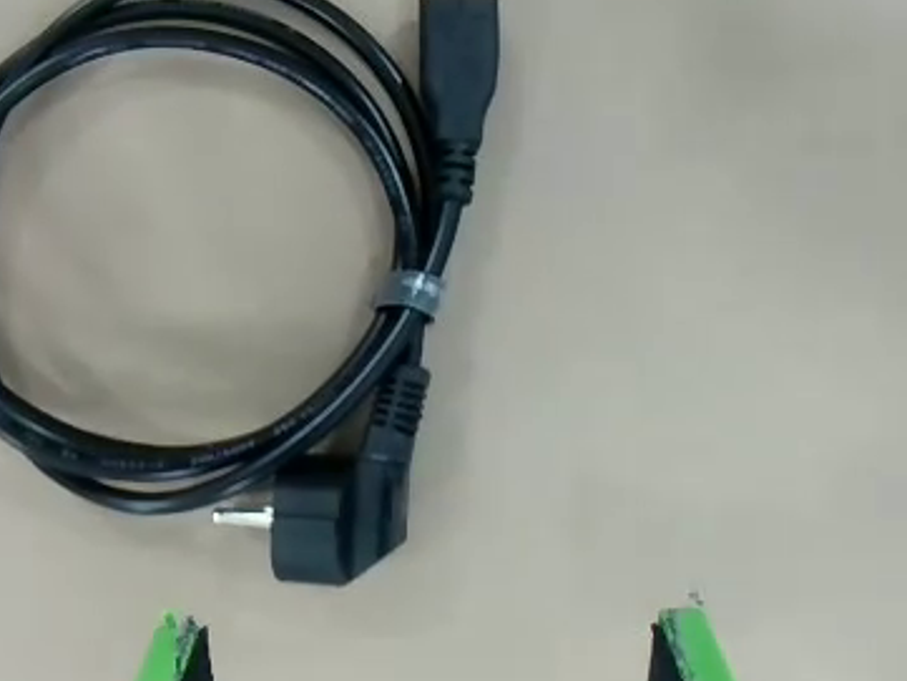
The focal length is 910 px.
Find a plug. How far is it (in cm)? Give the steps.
Pixel: (337, 516)
Edges: (327, 455), (398, 546)
Apparent size = √((398 - 327)² + (546 - 455)²) = 115 px
Actual size ≈ 3.2 cm
Depth = focal length · actual size / apparent size = 910 · 3.2 / 115 = 25.3 cm
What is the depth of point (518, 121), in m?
0.26
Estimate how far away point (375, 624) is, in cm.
27.9
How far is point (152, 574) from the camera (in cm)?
27.0
